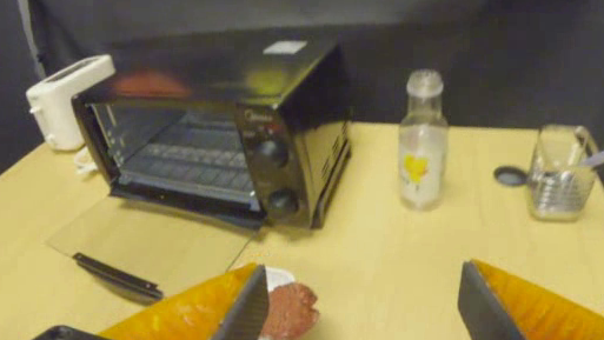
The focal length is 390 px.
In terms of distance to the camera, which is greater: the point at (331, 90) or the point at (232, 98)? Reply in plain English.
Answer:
Between the point at (331, 90) and the point at (232, 98), the more distant from the lens is the point at (331, 90).
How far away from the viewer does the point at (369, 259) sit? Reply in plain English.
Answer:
The camera depth at the point at (369, 259) is 436 millimetres.
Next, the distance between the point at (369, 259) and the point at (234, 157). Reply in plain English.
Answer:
The actual distance between the point at (369, 259) and the point at (234, 157) is close to 280 millimetres.
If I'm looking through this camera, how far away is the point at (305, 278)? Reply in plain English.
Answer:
In this image, the depth of the point at (305, 278) is roughly 425 millimetres.
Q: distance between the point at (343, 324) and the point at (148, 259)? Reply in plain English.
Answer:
Going straight from the point at (343, 324) to the point at (148, 259) covers 267 millimetres.
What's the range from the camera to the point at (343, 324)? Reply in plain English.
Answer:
The camera depth at the point at (343, 324) is 362 millimetres.
